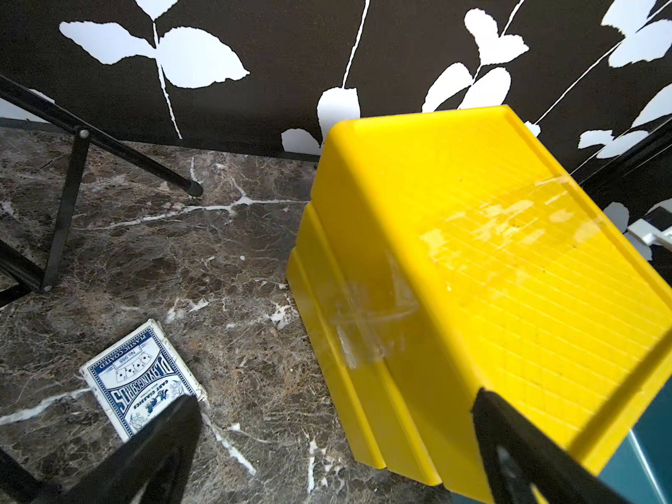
Can you tell me the distance from the gripper's fingers to the blue card box near <141, 379>?
Approx. 24.8 cm.
